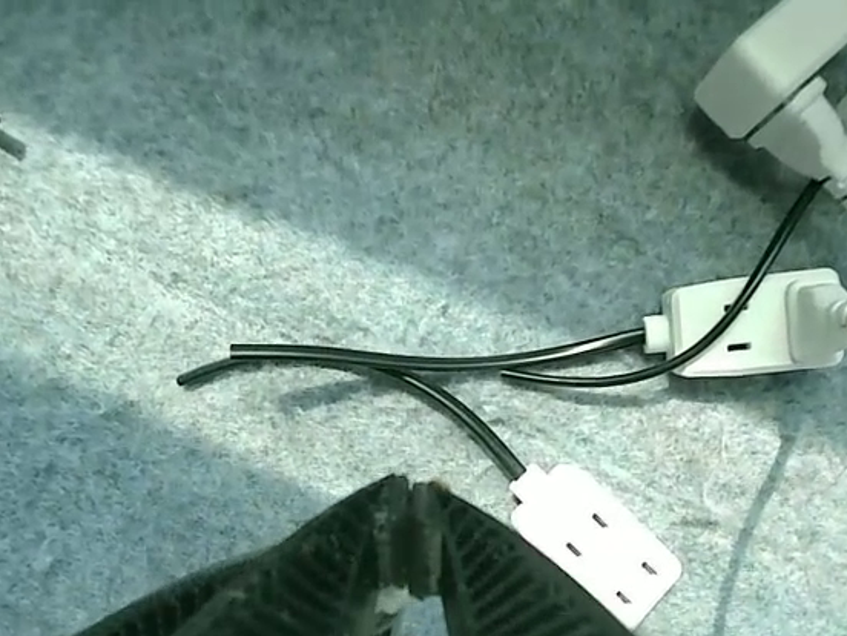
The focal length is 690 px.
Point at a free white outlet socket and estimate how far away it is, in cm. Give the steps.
Position in the image: (594, 549)
Opposite edges: (524, 475), (662, 597)
Span in the image = √((662 − 524)² + (597 − 475)²) = 184 px
Physical span ≈ 5.9 cm
Distance = focal length × physical span ÷ span in the image = 690 × 5.9 ÷ 184 = 22.1 cm
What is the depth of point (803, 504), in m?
0.21
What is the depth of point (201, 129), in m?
0.20
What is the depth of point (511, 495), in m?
0.22
